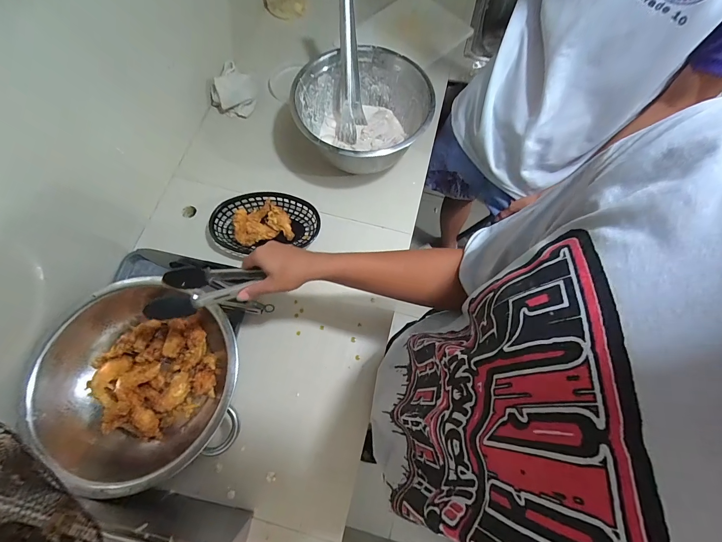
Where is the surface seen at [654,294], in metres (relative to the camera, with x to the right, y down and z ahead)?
(0.150, 0.012, 0.168)

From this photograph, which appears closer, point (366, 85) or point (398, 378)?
point (398, 378)

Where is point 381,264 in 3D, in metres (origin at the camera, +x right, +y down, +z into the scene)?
(0.029, -0.009, 0.464)

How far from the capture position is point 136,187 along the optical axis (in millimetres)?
672

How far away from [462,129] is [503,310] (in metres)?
0.646

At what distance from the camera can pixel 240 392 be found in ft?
2.035

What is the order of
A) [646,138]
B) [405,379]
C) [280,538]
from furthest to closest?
[280,538] → [405,379] → [646,138]

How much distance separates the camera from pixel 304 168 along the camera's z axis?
846 mm

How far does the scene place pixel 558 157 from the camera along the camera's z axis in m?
0.687

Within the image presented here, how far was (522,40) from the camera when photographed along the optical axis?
647mm

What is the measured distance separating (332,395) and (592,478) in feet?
1.759

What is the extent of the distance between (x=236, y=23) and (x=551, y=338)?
1091mm

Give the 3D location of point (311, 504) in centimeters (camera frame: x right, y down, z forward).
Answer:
(-8.7, 41.1, 58.2)

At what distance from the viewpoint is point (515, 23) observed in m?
0.631

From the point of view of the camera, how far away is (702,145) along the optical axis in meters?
0.186

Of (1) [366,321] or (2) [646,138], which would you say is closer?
(2) [646,138]

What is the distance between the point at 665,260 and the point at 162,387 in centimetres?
71.6

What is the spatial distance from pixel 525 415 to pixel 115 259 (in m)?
0.837

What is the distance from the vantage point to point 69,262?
2.285ft

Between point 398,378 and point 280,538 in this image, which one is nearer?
point 398,378

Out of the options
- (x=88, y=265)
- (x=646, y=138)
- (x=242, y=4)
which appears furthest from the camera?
(x=242, y=4)

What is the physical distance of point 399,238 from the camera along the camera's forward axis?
760mm

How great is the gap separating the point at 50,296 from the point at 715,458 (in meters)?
0.982
